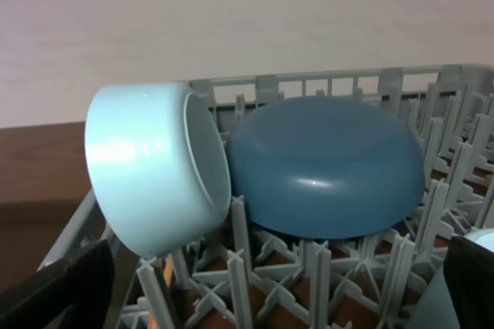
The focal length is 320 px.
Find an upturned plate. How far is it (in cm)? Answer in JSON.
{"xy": [324, 171], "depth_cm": 24.7}
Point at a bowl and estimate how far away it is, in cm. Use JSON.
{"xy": [156, 171], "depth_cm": 16.5}
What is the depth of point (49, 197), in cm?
39.9
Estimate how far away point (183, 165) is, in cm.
17.0
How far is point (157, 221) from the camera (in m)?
0.17
